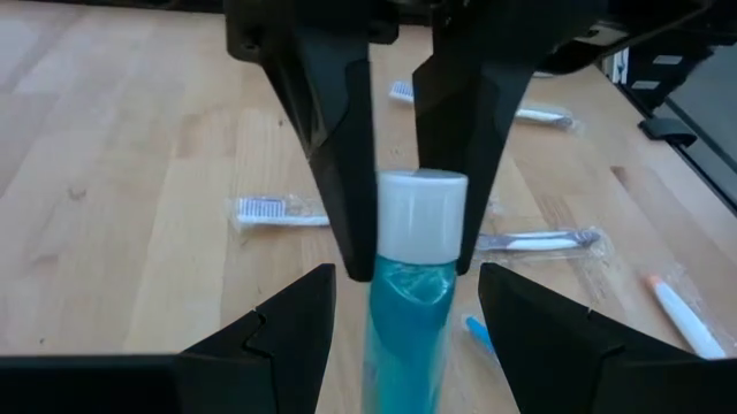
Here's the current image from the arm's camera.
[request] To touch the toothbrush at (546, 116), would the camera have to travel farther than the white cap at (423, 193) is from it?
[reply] yes
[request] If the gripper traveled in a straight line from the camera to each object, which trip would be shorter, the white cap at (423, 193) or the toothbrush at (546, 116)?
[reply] the white cap
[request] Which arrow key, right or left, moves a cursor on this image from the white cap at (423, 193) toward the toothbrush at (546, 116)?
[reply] right
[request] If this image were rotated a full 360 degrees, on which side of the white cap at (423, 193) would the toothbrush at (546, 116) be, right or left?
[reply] right
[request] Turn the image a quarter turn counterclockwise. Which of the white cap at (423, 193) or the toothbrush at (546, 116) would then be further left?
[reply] the toothbrush
